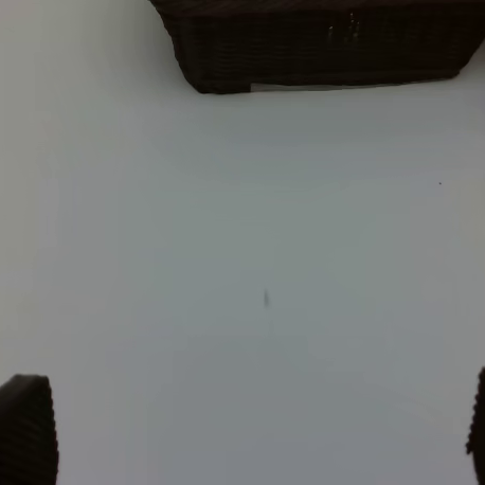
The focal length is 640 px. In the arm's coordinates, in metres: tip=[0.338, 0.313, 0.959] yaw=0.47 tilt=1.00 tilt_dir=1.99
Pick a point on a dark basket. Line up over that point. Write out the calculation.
Dark basket: pixel (326, 50)
Going straight down, the gripper lands: below the picture
Offset right in the picture ≈ 0.080 m
Offset up in the picture ≈ 0.360 m
Picture right, in the arm's axes = (cos(yaw), sin(yaw)) = (cos(0.47), sin(0.47)) = (0.892, 0.453)
Picture up, in the arm's axes = (-sin(yaw), cos(yaw)) = (-0.453, 0.892)
Move = offset right * picture right + offset up * picture up = 0.080 * (0.892, 0.453) + 0.360 * (-0.453, 0.892) = (-0.092, 0.357) m
Goal = tip + move = (0.338, 0.313) + (-0.092, 0.357) = (0.246, 0.670) m
Length of the move = sqrt((-0.092)^2 + 0.357^2) = 0.369 m
Lined up to begin with (within 0.02 m)? 0.369 >= 0.02, so no
